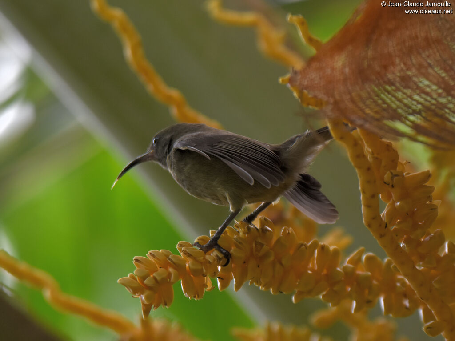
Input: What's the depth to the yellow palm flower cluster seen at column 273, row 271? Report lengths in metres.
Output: About 0.316 metres.
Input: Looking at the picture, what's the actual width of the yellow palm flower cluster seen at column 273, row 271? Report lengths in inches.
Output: My estimate is 1.0 inches.
